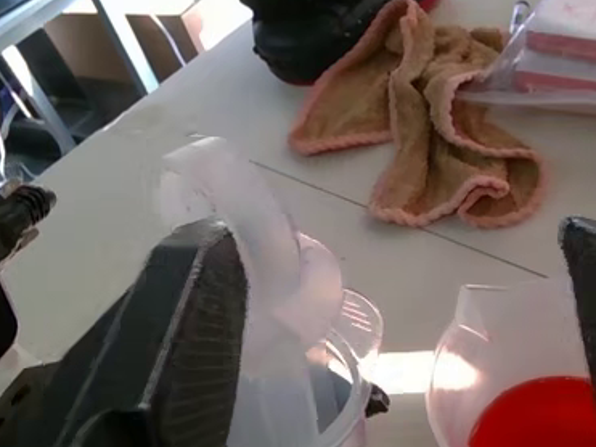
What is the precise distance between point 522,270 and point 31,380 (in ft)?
1.017

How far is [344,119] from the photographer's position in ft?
1.827

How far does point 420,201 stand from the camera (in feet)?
1.536

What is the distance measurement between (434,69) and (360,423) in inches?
15.69

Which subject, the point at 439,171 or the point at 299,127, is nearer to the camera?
the point at 439,171

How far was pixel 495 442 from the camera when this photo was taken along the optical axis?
26.6 centimetres

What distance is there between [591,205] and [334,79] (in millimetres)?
283

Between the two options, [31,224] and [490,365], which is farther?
[490,365]

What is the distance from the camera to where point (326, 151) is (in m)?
0.560

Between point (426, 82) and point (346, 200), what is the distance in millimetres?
124

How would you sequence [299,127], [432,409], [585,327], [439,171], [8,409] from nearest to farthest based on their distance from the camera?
[585,327], [8,409], [432,409], [439,171], [299,127]

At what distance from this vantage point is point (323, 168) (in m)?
0.547

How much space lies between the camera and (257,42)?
25.29 inches

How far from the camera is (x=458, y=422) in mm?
254

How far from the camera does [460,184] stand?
0.448m

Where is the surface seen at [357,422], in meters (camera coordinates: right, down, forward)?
(0.016, 0.052, 0.165)

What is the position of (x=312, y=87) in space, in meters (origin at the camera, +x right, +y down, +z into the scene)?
(0.016, -0.134, 0.617)

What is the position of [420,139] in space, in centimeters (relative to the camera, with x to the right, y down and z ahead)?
(9.9, -6.8, 49.5)

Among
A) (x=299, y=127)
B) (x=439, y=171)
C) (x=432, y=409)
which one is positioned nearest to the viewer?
(x=432, y=409)

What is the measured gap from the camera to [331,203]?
514 mm

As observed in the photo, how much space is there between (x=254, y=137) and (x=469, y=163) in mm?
237

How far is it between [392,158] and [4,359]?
39.1 centimetres
